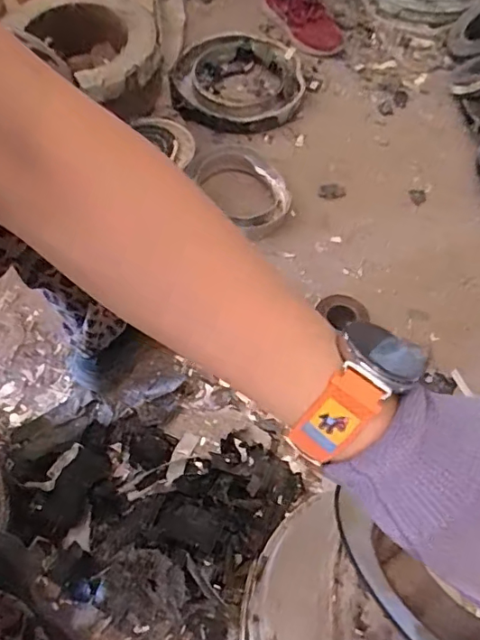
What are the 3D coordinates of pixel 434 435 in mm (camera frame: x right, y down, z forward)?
(83, 51, 217)

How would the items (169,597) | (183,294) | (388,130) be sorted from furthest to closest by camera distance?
(388,130) → (169,597) → (183,294)

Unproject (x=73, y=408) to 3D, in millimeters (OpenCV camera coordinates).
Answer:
(-262, 143, 769)

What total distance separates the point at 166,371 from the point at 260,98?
656 millimetres

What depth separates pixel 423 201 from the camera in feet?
3.40

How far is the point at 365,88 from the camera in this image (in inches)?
46.81

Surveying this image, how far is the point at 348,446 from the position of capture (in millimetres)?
222

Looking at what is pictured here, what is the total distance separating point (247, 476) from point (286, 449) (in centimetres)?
8.7

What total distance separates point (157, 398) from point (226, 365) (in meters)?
0.56

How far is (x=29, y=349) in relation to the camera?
818 mm

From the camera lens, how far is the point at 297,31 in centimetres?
123.7

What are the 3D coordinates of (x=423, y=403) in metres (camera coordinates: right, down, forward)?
(0.082, 0.039, 0.230)

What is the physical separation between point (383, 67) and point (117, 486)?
1.07 meters

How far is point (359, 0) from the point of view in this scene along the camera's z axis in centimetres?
128.0

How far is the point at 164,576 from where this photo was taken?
595mm

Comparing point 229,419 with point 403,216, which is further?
point 403,216

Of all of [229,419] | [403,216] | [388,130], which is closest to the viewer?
[229,419]

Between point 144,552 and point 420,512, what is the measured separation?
0.50m

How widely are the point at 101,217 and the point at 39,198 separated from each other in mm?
28

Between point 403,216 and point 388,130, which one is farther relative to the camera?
point 388,130

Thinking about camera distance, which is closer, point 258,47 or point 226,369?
point 226,369

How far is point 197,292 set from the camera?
243 millimetres

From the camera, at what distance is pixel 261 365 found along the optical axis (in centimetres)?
24.2
